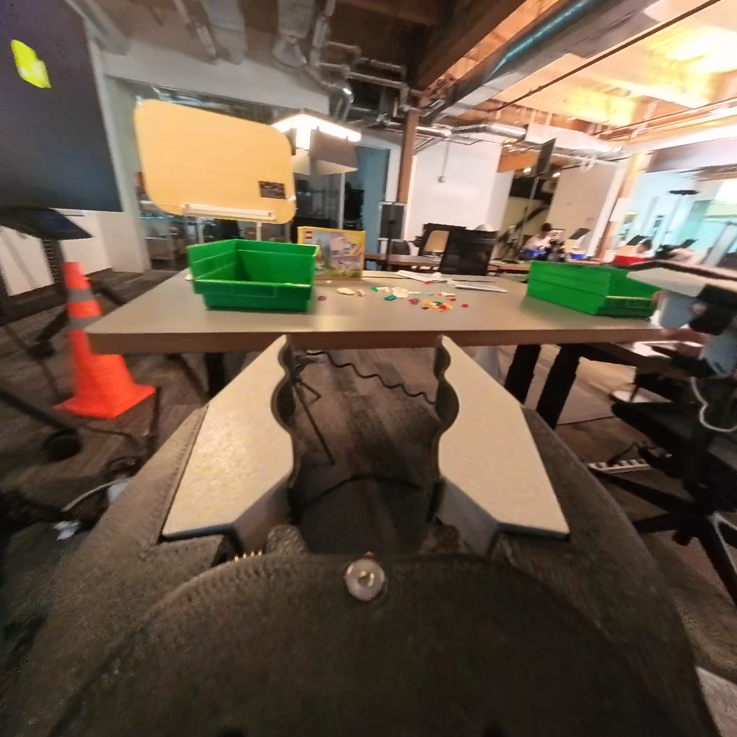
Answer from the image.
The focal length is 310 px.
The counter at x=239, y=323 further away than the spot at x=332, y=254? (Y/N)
N.
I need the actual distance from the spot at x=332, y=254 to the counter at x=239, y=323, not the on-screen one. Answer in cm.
Just about 50.4 cm.
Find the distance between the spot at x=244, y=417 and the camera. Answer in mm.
That's 87 mm.
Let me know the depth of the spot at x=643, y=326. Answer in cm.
69.8 cm.
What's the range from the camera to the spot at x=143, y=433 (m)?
I'd say 1.417 m.
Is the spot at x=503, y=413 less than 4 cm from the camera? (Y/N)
N.
